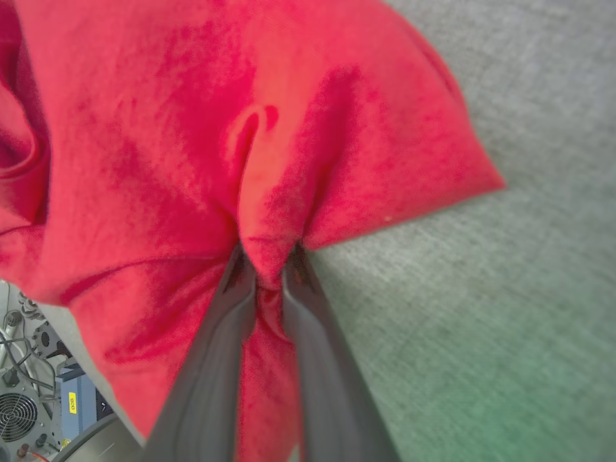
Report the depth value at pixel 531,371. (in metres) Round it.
It's roughly 0.08m from the lens.

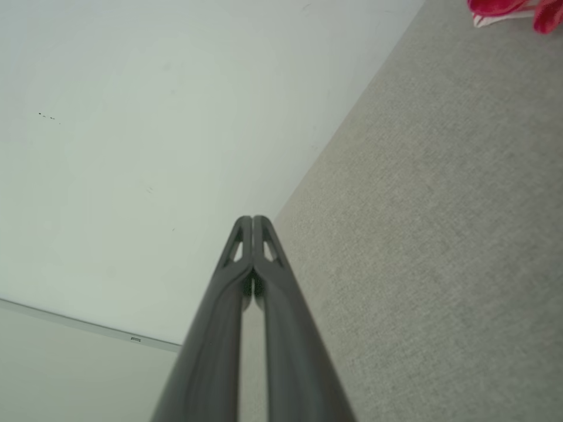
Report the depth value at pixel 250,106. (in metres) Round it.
It's roughly 0.58m from the lens.

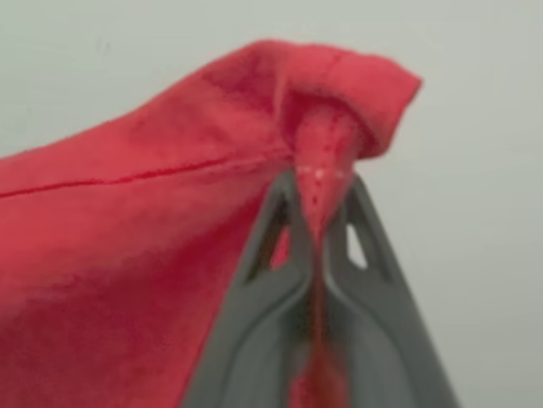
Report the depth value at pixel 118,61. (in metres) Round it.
It's roughly 0.65m from the lens.

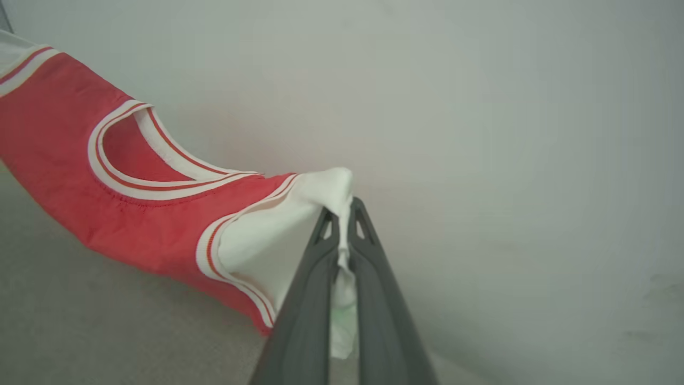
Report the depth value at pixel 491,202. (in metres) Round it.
It's roughly 0.32m from the lens.

